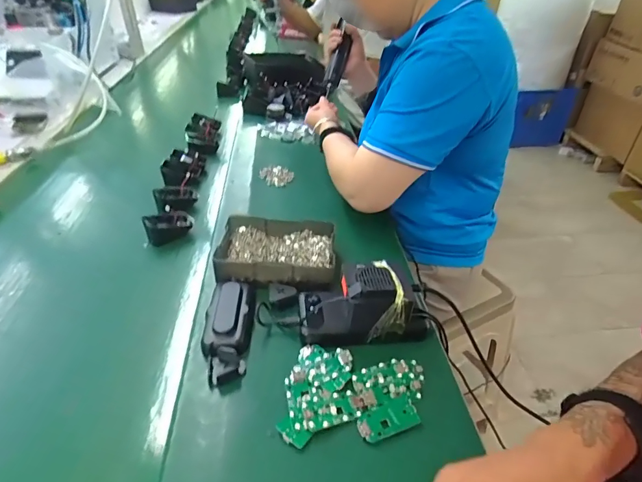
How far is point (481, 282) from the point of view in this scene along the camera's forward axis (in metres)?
0.94

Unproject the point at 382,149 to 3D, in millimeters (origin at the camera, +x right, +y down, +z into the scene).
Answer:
(91, -137, 599)

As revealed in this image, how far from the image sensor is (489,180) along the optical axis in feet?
2.31

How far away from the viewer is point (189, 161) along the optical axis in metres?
0.85

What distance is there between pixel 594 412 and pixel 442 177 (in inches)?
17.42

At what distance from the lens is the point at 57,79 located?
3.708 feet

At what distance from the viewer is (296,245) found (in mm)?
613

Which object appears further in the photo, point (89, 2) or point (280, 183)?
point (89, 2)

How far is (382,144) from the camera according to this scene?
60.0cm

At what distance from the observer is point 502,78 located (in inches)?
23.05

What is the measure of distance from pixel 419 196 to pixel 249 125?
1.862ft

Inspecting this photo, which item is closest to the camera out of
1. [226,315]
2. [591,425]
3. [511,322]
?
[591,425]

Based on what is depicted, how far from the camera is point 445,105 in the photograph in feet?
1.87

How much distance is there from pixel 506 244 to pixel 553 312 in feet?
1.86

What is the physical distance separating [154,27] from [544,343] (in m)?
2.28

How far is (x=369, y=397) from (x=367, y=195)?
32.4 cm

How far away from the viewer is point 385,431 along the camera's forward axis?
391 mm

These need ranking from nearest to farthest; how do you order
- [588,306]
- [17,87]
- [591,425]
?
[591,425]
[17,87]
[588,306]

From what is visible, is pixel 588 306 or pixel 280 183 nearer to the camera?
pixel 280 183

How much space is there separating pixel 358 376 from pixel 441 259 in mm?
380

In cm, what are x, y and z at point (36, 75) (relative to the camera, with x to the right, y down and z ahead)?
(-75.4, -43.9, 113.4)

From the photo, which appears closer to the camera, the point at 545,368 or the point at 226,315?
the point at 226,315

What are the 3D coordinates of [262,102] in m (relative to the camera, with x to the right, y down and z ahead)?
(-0.161, -0.385, 1.143)
